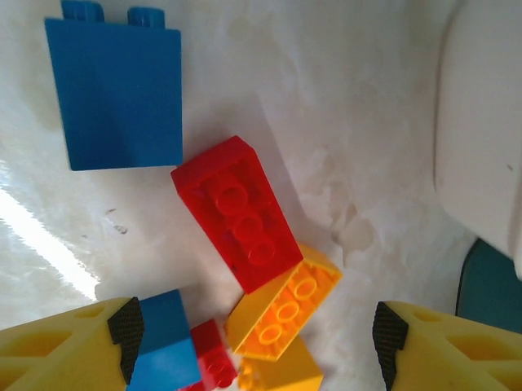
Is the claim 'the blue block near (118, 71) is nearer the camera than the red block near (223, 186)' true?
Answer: yes
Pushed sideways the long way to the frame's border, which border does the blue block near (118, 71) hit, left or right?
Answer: right
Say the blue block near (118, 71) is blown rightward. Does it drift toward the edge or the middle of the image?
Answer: the middle
